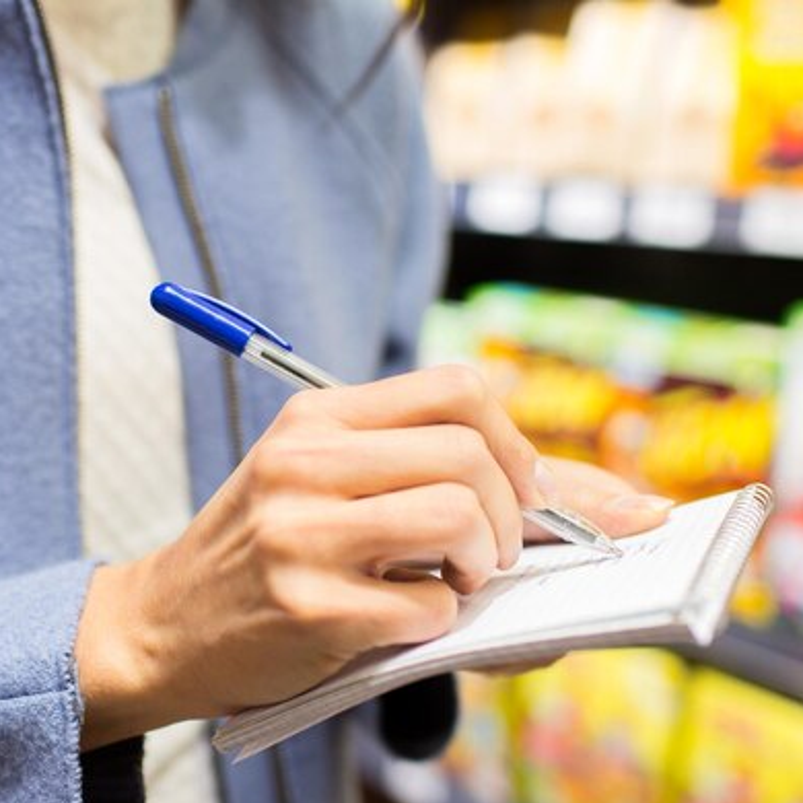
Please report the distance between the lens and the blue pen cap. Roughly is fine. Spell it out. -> Seventeen inches.
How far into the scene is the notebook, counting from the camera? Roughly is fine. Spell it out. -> Fifteen inches.
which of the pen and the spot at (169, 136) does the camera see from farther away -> The spot at (169, 136).
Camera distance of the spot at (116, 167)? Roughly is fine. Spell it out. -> Twenty-two inches.
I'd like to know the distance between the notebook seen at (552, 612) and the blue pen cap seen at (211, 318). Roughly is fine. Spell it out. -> Five inches.
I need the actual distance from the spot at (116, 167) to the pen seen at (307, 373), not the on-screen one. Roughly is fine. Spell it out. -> Six inches.
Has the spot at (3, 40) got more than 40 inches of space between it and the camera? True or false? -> False.
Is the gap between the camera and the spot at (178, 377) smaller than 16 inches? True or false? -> False.
